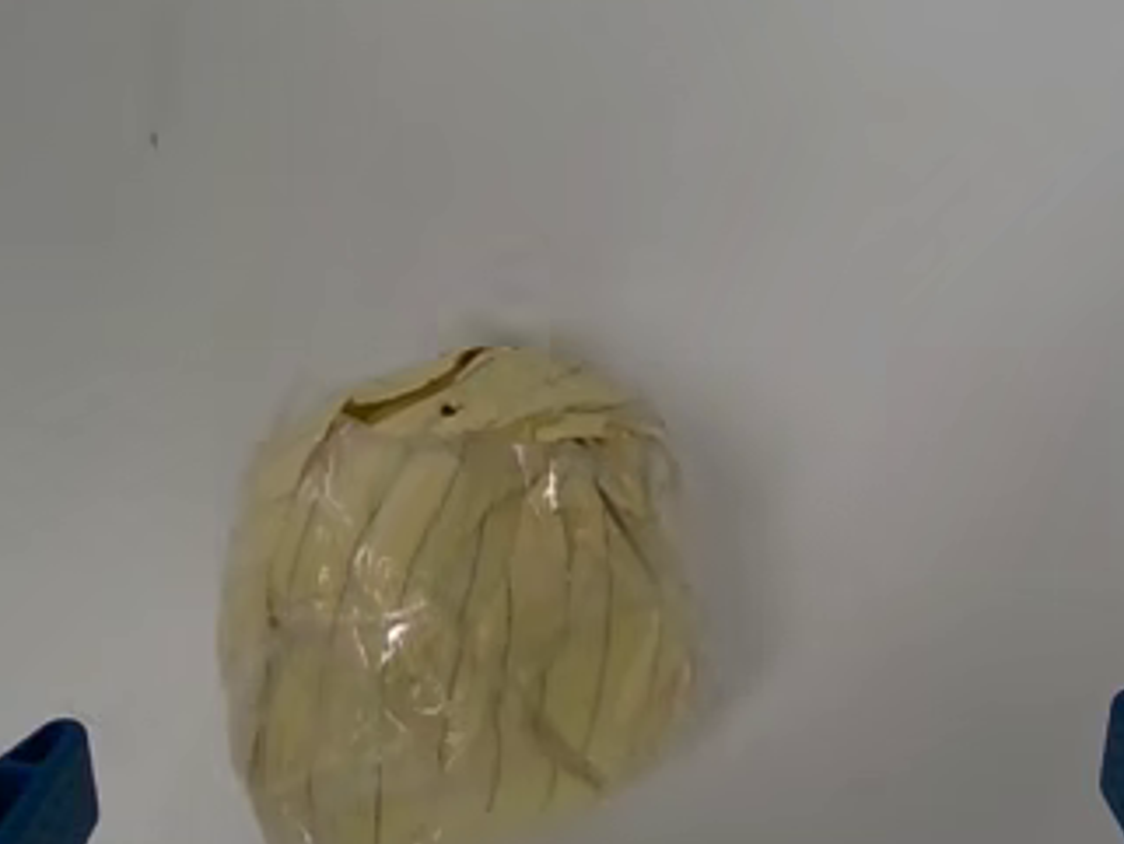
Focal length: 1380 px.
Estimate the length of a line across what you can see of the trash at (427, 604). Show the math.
Actual size ~ 5.8 cm
Endpoints: (218, 633), (683, 570)
Size in pixels = sqrt((683 - 218)**2 + (633 - 570)**2) = 469 px
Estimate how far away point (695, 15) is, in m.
0.237
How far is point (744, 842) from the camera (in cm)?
20.6
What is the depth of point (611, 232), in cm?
22.7
